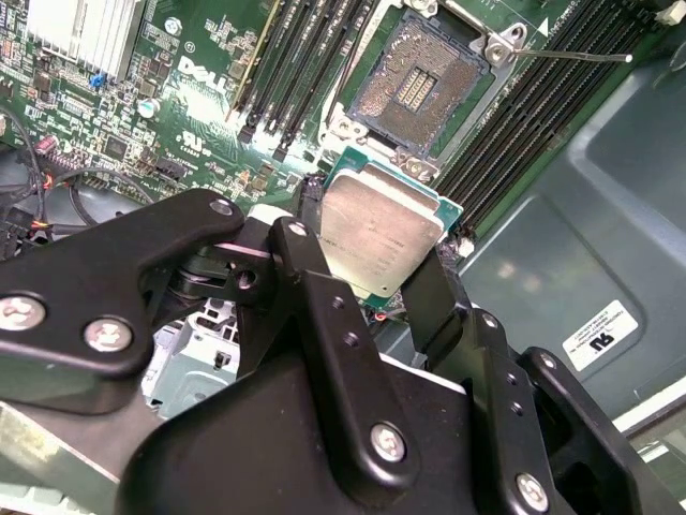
Input: Depth-wise, the cpu at 376,227 or the spot at 70,308: which comes first?
Output: The nearer one is the spot at 70,308.
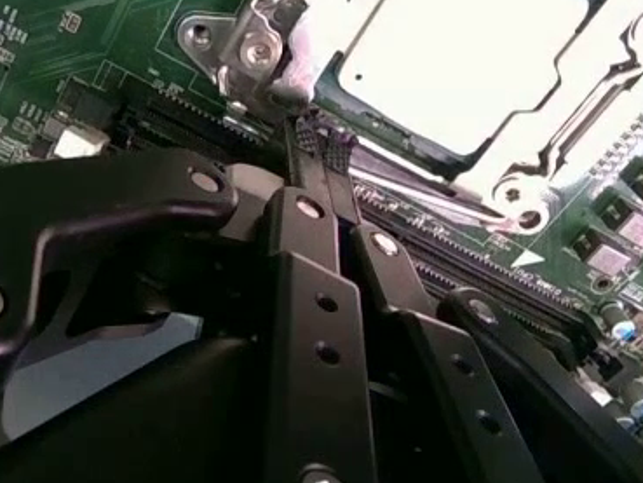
Input: Depth-wise, the spot at 610,367 or the spot at 574,452: which comes first?
Output: The nearer one is the spot at 574,452.
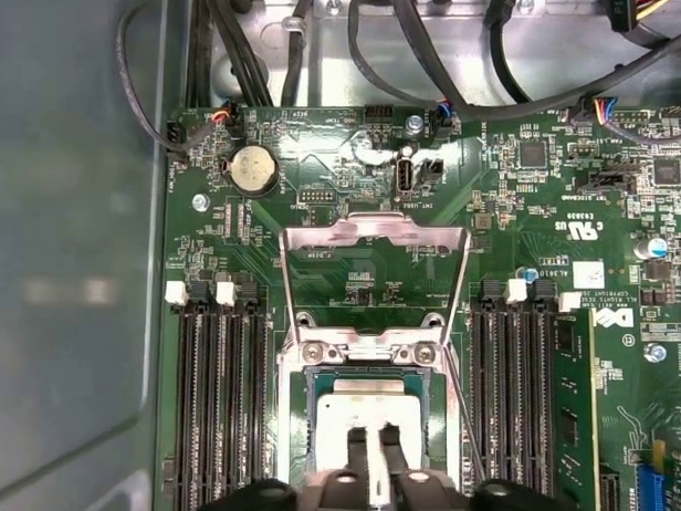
Input: Depth-wise, the thin silver cpu cover at 375,227 or the green circuit board at 517,211: which comes first?
Output: The nearer one is the thin silver cpu cover.
